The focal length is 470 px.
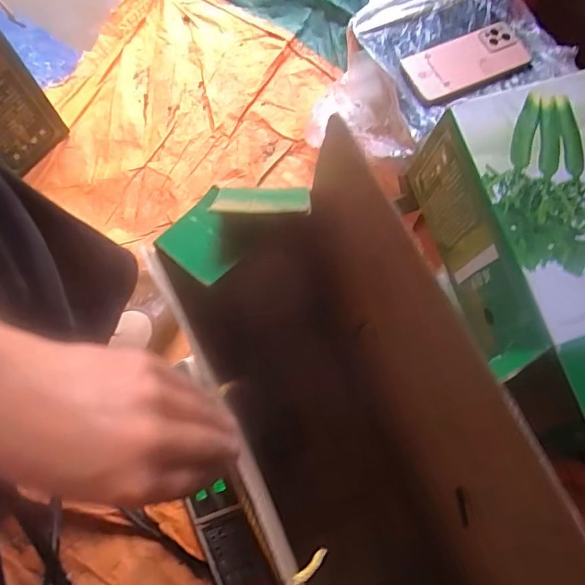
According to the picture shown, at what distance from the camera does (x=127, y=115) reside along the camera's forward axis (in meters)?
0.784

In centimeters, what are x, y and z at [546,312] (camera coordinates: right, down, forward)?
(23.4, 1.9, 43.3)

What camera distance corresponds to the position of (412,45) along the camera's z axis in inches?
25.41

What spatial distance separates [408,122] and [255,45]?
16.03 inches

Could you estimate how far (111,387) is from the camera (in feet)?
0.699

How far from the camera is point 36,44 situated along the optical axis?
0.801 metres

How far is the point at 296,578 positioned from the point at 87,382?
191 mm

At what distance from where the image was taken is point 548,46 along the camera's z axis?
2.106 ft

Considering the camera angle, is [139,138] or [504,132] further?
[139,138]

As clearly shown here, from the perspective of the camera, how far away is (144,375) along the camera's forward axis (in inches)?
8.85

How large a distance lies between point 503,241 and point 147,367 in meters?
0.367

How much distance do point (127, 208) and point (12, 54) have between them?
241 millimetres

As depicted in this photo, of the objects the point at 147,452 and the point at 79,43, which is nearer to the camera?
the point at 147,452

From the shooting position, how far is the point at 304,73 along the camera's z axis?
0.837 metres

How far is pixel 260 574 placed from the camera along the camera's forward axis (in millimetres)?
545

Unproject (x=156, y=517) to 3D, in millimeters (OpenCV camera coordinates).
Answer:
(-174, 286, 587)

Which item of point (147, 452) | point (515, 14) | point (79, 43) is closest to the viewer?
point (147, 452)

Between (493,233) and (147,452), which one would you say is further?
(493,233)

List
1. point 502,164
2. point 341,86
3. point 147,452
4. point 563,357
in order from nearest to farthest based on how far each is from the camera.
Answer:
1. point 147,452
2. point 563,357
3. point 502,164
4. point 341,86

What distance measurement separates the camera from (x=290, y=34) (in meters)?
0.855

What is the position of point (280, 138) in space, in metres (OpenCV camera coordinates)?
(-0.020, -0.260, 0.795)

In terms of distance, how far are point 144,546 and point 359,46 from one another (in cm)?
72.6

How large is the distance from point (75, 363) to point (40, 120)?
24.74 inches
